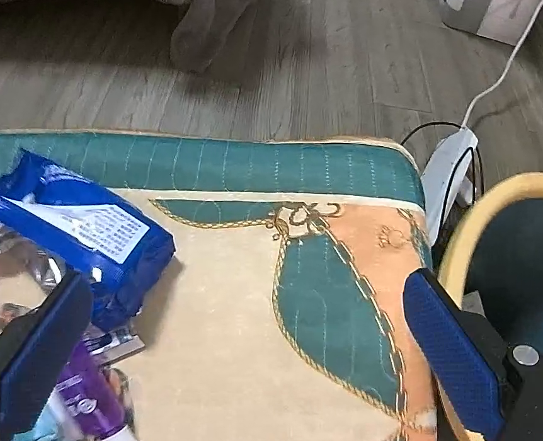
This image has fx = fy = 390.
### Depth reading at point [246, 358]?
About 9.6 in.

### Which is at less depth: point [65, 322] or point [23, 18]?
point [65, 322]

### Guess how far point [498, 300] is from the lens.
Roughly 16.9 in.

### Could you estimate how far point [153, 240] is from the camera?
It's 9.4 in away.

